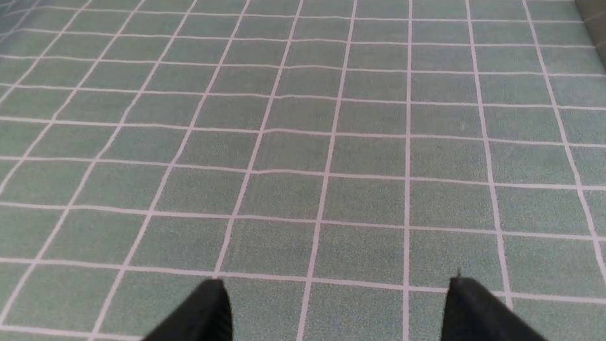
Please tell me the depth of pixel <294, 17> as seen from the camera.
48.6 cm
Estimate the true distance between pixel <94, 321> and pixel <294, 17>.
30.2 cm
Find the distance between pixel <245, 206> and the camera.
32.7 cm
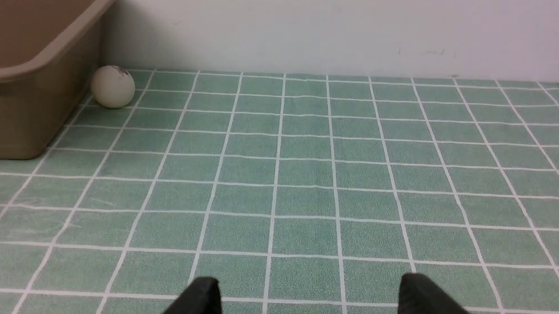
Please tell me the depth of pixel <161, 66> as seen from the camera.
58.7 cm
Estimate the true distance between pixel <379, 14> and pixel <259, 251>.
32.0 cm
Find the distance between pixel <103, 162> and the camera.
42.5 cm
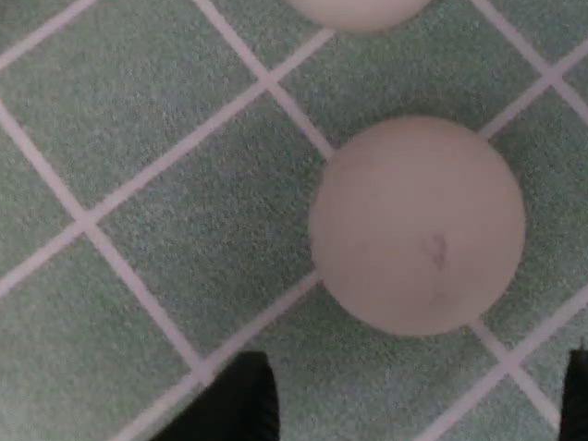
Please tell me the depth of pixel <238, 261> as seen from the camera.
17.0 cm
Estimate the true distance between pixel <166, 151> and pixel <238, 261>.
2.8 cm
Find the distance between pixel <557, 411> and the camera.
15.7 cm
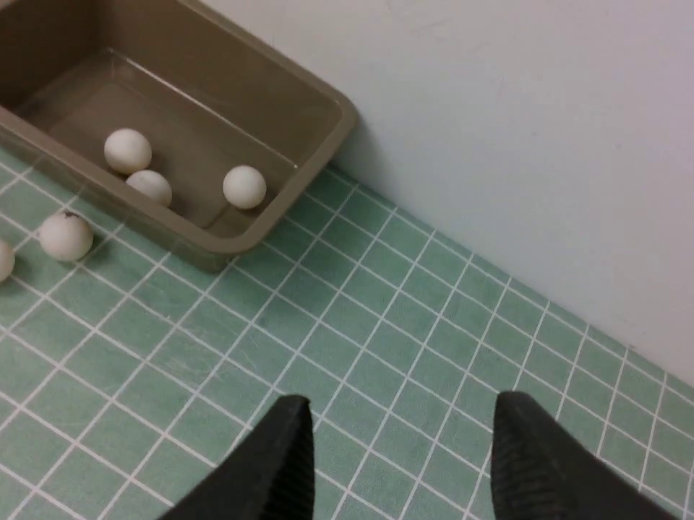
Please tell me the depth of pixel <577, 176> as seen from the camera.
57.8 cm
Estimate the true distance between pixel <455, 96> and pixel <646, 390>.
36.4 cm
Find the distance between pixel <183, 276> and the camera.
59.2 cm
